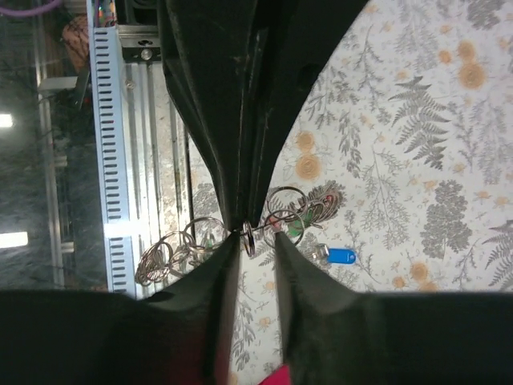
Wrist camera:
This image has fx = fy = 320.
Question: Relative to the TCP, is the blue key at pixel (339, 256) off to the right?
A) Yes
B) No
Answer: A) Yes

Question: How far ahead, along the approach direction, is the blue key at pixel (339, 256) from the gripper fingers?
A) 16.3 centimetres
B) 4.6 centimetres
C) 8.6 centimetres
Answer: A) 16.3 centimetres

